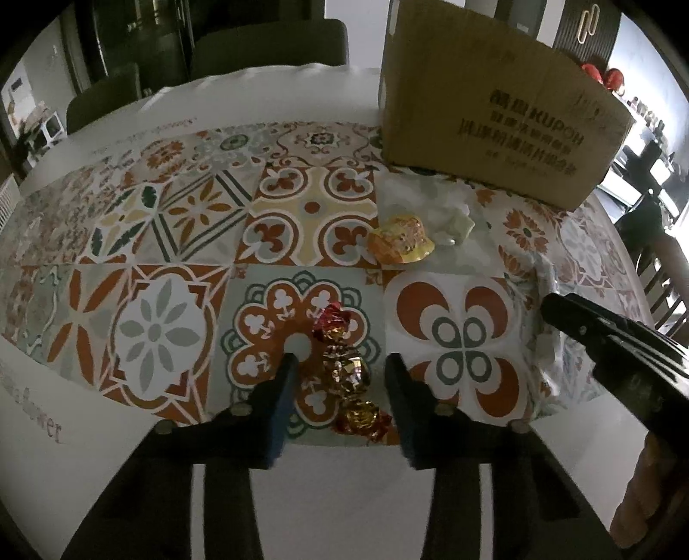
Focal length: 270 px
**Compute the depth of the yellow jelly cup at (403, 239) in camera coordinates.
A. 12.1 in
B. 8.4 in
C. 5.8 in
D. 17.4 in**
C

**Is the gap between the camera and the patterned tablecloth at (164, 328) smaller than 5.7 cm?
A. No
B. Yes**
A

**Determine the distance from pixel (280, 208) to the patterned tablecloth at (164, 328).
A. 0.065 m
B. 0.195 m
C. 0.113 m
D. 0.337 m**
C

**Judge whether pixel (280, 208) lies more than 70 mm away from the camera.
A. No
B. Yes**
B

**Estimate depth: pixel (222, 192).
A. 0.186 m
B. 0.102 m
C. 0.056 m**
A

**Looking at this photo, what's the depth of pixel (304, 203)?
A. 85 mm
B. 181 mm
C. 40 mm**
B

